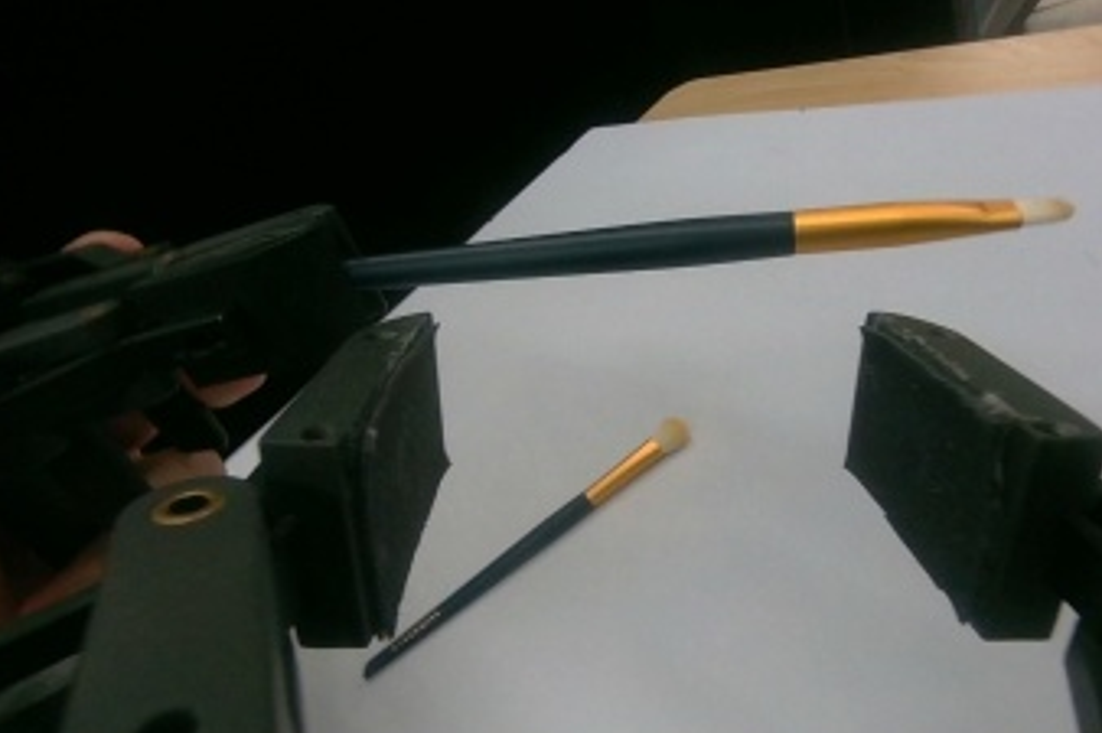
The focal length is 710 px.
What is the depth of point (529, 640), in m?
0.248
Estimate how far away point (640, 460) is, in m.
0.276
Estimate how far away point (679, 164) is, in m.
0.455
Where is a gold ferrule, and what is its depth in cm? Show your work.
Pixel: (881, 226)
Opposite edges: (798, 232), (1019, 213)
Apparent size = √((1019 − 798)² + (232 − 213)²) = 222 px
Physical size ≈ 3.6 cm
Depth = focal length × physical size ÷ apparent size = 710 × 3.6 ÷ 222 = 11.5 cm
